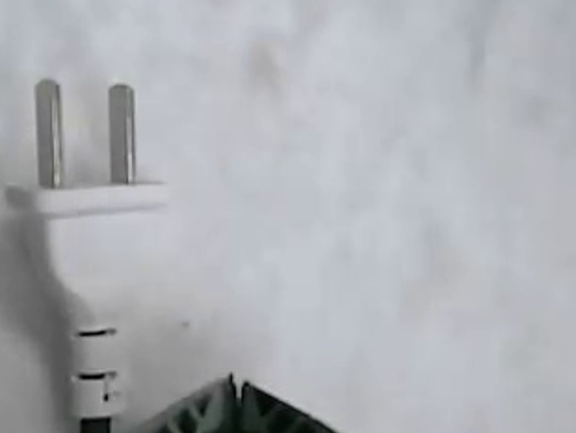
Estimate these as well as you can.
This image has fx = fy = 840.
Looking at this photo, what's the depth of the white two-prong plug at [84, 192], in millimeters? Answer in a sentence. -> The white two-prong plug at [84, 192] is at a depth of 117 mm.
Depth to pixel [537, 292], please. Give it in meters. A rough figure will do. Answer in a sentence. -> Relative to the camera, pixel [537, 292] sits at a depth of 0.13 m.
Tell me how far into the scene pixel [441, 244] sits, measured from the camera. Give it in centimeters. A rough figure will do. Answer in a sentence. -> Pixel [441, 244] sits 13 cm from the camera.
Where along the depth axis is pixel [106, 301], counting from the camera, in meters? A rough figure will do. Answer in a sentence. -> The estimated depth of pixel [106, 301] from the camera is 0.12 m.
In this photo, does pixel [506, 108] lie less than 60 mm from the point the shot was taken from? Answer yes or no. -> No
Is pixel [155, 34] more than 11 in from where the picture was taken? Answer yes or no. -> No
